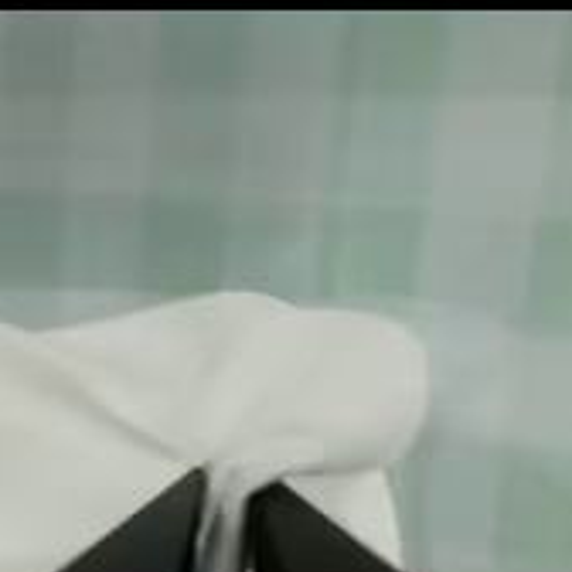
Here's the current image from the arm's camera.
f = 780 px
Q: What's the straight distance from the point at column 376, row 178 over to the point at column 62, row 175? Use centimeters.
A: About 14.4cm
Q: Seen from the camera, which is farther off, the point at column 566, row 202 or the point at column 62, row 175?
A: The point at column 62, row 175
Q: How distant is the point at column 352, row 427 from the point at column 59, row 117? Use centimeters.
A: About 19.7cm
